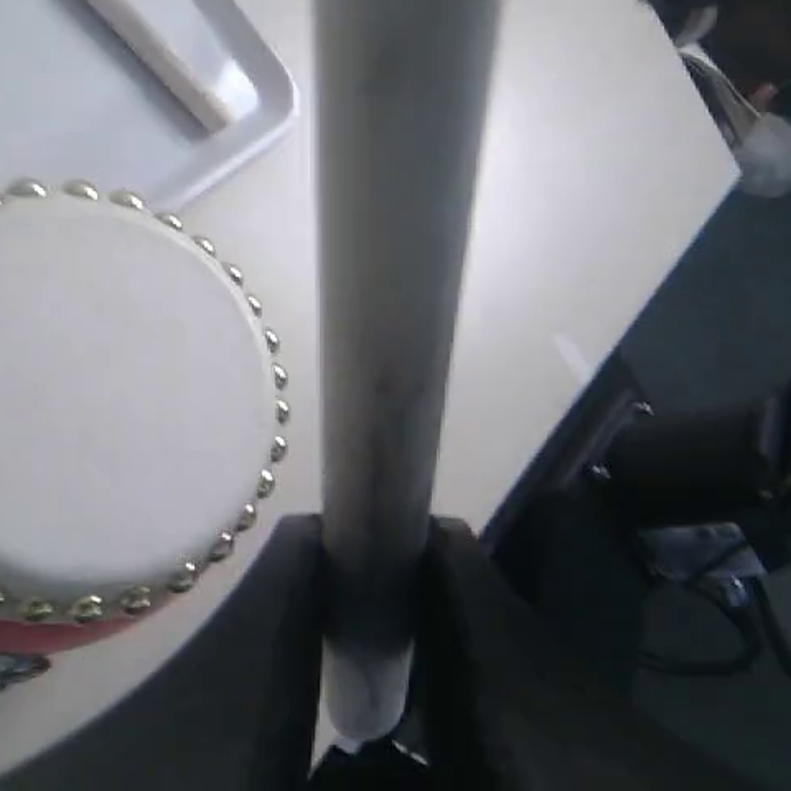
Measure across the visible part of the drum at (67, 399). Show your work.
Physical span ~ 12.4 cm
Edges: (67, 185), (67, 648)
Apparent span = 648 - 185 = 463 px
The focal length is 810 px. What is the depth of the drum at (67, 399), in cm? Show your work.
Depth = focal length * physical span / apparent span = 810 * 12.4 / 463 = 21.7 cm
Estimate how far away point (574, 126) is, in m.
0.61
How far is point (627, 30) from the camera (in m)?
0.71
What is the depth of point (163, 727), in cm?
6.7
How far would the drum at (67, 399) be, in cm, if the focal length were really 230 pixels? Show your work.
Depth = focal length * physical span / apparent span = 230 * 12.4 / 463 = 6.2 cm
